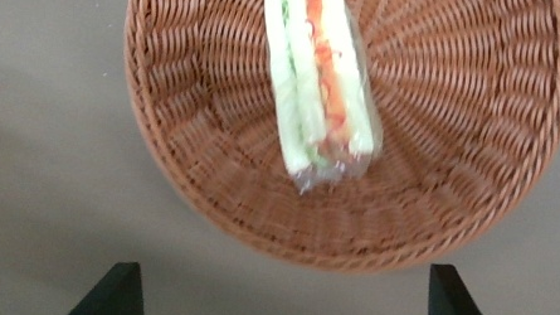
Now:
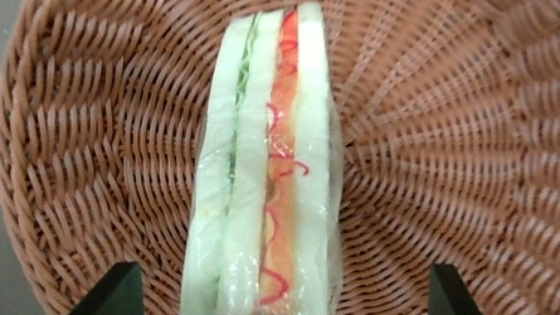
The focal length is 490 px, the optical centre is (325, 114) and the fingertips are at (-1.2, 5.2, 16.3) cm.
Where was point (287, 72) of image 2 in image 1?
out of view
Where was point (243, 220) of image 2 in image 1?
[307, 90]
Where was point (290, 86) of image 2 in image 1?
[318, 6]
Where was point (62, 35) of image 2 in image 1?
[157, 12]
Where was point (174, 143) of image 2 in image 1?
[245, 74]
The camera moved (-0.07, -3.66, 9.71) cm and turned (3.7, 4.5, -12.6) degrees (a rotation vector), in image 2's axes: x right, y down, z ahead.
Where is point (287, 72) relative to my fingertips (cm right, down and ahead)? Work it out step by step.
Match in image 1: out of view, so can't triangulate
Depth by eye ≈ 20.3 cm
Right of the camera = (x - centre x) × depth / focal length = (287 - 325) × 20.3 / 490 = -1.6 cm
Down from the camera = (y - centre y) × depth / focal length = (72 - 114) × 20.3 / 490 = -1.7 cm
Offset = (right, down, depth) - fingertips = (-1.6, -1.7, 20.3) - (-1.2, 5.2, 16.3) = (-0.4, -6.9, 4.0) cm
Is that point where the fingertips would close? no
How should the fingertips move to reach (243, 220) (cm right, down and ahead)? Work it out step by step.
Match in image 1: (307, 90)
Lens distortion: small
Without the rotation = (307, 90) rotated by (-3.7, -4.5, 12.6) degrees = (271, 114)
Shift in y = 114 - 220 = -106 px
Pixels from centre = 114 - 114 = 0 px
Depth = (focal length × move down - pixels from centre × move ahead) / shift = (490 × (-3.66) - 0 × 9.71) / (-106) = (-1793.4 - 0) / (-106) = -1793.4 / (-106) = 16.9 cm
Right of the camera = (x - centre x) × depth / focal length = (243 - 325) × 16.9 / 490 = -2.8 cm
Down from the camera = (y - centre y) × depth / focal length = (220 - 114) × 16.9 / 490 = 3.7 cm
Offset = (right, down, depth) - fingertips = (-2.8, 3.7, 16.9) - (-1.2, 5.2, 16.3) = (-1.6, -1.5, 0.6) cm
Is that point where the fingertips would close? maybe
